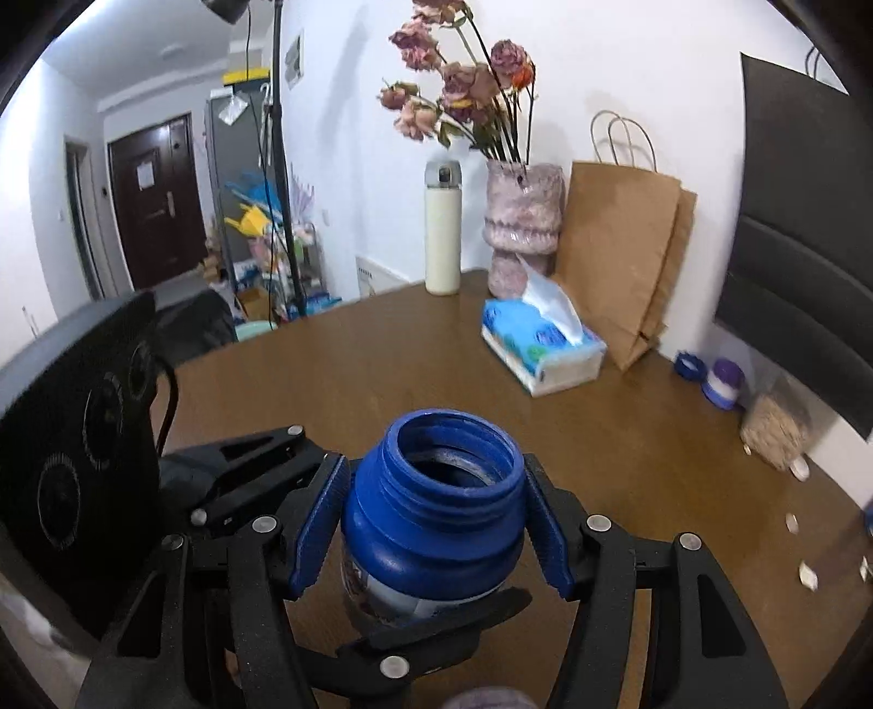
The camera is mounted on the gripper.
Q1. If I drew a straight line from the brown paper bag seen at <622, 257> to the white thermos seen at <443, 234>, how long would it be (cm)?
A1. 28.4 centimeters

Q2. What distance separates the pink vase seen at <524, 217> from the camera (cm)?
A2. 45.5 centimeters

Q3. How far is the cup seen at <436, 513> located from the tissue box seen at <545, 349> (cm)?
A3. 28.9 centimeters

Q4. The white thermos seen at <443, 234> width (cm)?
A4. 6.0 centimeters

Q5. How far does the camera sit from the white thermos seen at <443, 234> (cm)?
A5. 51.9 centimeters

